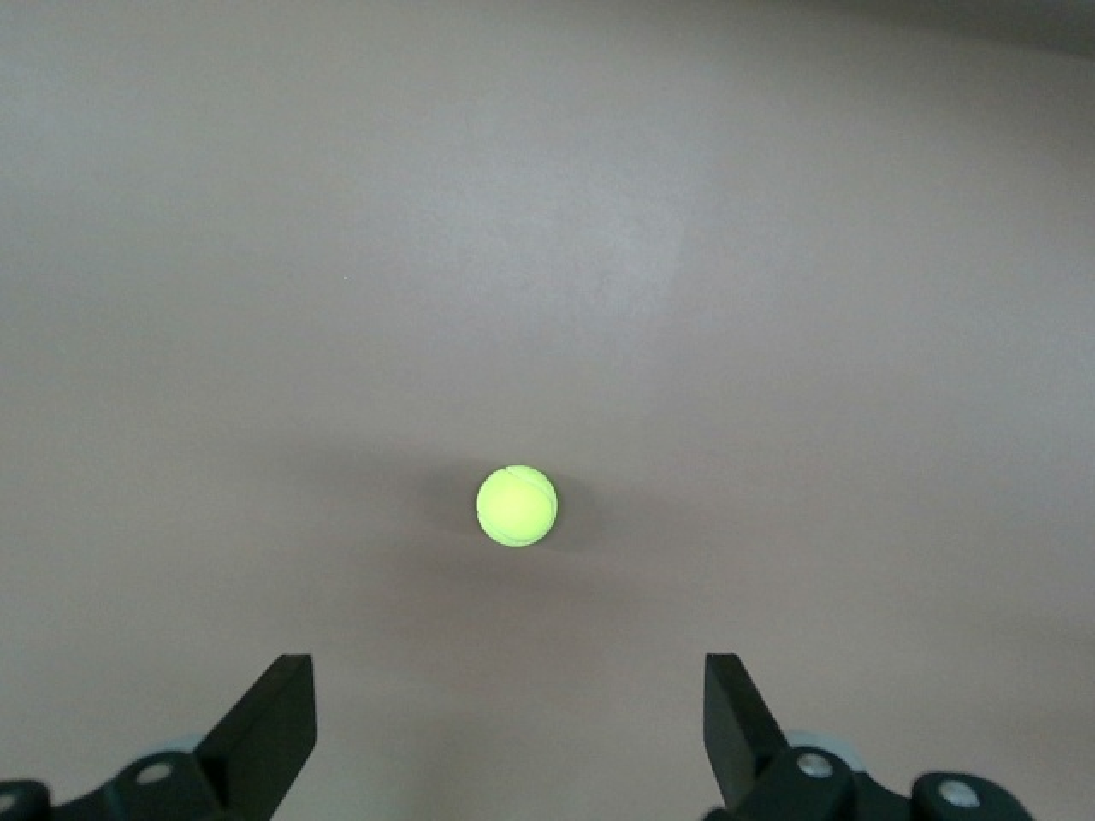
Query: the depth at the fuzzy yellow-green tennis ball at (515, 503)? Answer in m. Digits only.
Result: 0.497
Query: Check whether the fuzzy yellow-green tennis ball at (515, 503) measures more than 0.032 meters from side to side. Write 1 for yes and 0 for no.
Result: 1
